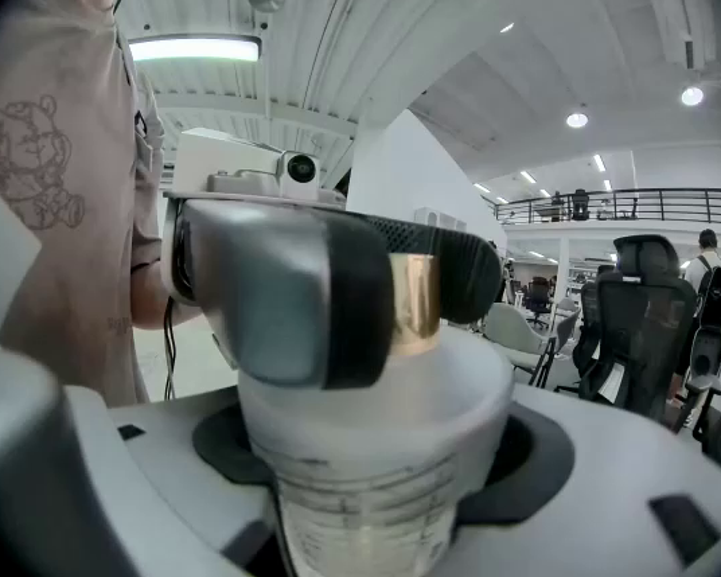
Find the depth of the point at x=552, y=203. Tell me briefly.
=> The camera sees the point at x=552, y=203 at a depth of 12.3 feet.
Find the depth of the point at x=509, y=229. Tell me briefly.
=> The camera sees the point at x=509, y=229 at a depth of 15.4 feet.
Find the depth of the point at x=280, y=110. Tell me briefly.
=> The camera sees the point at x=280, y=110 at a depth of 5.4 feet.
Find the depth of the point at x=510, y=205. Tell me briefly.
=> The camera sees the point at x=510, y=205 at a depth of 15.7 feet.
